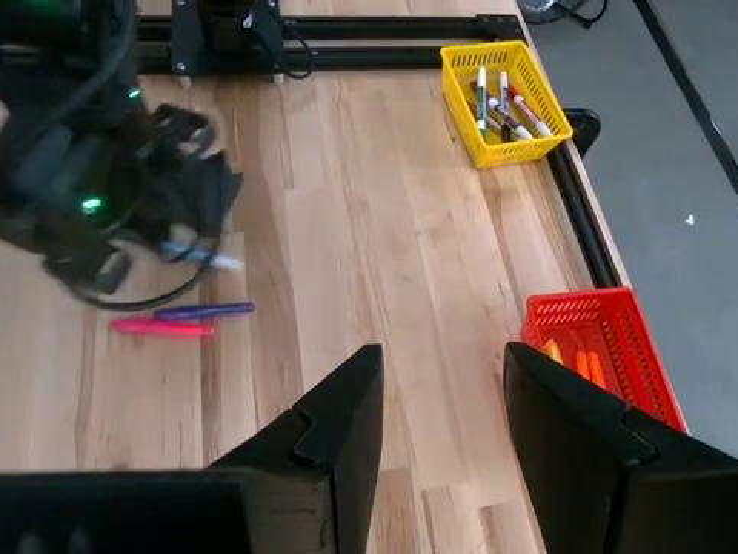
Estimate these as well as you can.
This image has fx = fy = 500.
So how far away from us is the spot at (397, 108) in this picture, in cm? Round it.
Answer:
61
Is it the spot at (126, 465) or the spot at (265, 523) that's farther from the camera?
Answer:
spot at (126, 465)
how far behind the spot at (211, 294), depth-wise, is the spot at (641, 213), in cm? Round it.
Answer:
114
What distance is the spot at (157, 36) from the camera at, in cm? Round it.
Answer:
60
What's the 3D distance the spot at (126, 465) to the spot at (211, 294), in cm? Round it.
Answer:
16
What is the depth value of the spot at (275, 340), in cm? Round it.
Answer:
47
